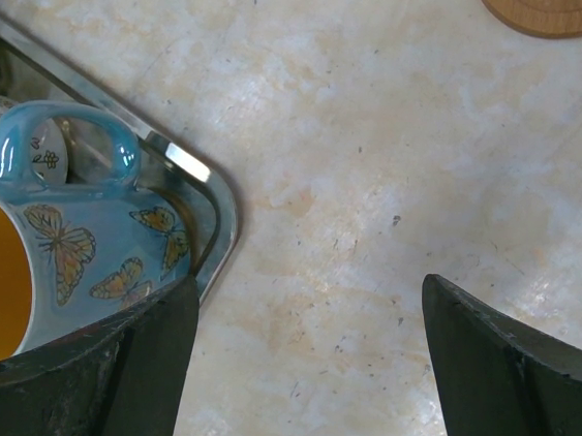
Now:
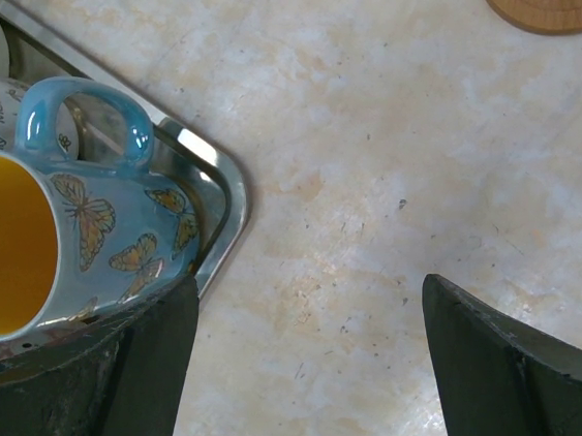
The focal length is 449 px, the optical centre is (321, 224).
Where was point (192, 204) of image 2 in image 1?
[183, 219]
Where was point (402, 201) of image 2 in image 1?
[396, 218]
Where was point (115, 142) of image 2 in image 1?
[104, 155]
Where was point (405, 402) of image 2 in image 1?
[402, 424]
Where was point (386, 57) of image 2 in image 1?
[377, 64]
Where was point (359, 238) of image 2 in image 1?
[352, 255]
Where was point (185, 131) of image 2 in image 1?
[172, 145]
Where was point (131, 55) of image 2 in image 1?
[117, 66]
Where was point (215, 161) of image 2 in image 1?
[203, 176]
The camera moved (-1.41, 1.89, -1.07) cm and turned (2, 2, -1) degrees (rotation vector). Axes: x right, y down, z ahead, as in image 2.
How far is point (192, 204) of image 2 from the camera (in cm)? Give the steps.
Match in image 1: (183, 219)
Lens distortion: small
Corrected for the turn = (183, 219) rotated by (-2, -2, 1) degrees = (166, 232)
Parallax in y = 232 - 204 = 28 px
Pixels from centre = 232 - 224 = 8 px
Depth = (focal length × move down - pixels from centre × move ahead) / parallax = (449 × 1.89 - 8 × (-1.07)) / 28 = (848.61 - (-8.56)) / 28 = 857.17 / 28 = 30.6 cm
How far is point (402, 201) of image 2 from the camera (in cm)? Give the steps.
Match in image 1: (396, 218)
Lens distortion: small
Corrected for the turn = (396, 218) rotated by (-2, -2, 1) degrees = (380, 235)
Parallax in y = 235 - 201 = 34 px
Pixels from centre = 235 - 224 = 11 px
Depth = (focal length × move down - pixels from centre × move ahead) / parallax = (449 × 1.89 - 11 × (-1.07)) / 34 = (848.61 - (-11.77)) / 34 = 860.38 / 34 = 25.3 cm
